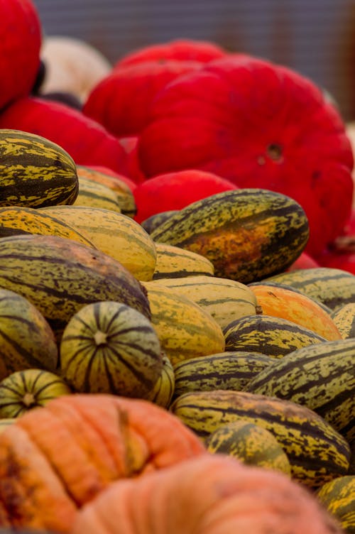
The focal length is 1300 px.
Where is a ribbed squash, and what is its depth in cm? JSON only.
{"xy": [113, 236], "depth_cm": 146.6}
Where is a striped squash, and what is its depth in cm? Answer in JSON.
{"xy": [277, 419], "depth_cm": 122.2}
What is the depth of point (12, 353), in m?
1.185
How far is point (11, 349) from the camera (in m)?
1.183
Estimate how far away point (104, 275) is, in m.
1.274
